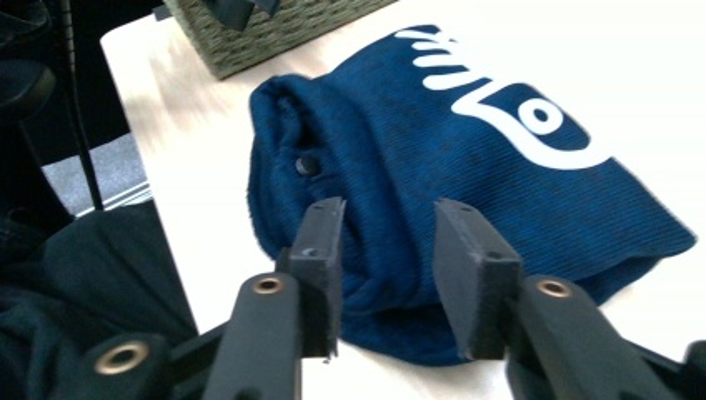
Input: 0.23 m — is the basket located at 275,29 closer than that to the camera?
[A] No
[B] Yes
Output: A
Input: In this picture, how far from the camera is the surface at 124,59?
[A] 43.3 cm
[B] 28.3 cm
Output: A
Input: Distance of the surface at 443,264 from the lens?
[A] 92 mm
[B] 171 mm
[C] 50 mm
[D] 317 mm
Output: A
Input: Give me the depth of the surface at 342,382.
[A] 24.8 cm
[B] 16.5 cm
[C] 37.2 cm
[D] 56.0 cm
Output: B
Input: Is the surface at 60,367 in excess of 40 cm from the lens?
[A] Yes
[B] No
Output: B
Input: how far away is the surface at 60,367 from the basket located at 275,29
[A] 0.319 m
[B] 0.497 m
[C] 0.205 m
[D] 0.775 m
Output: A
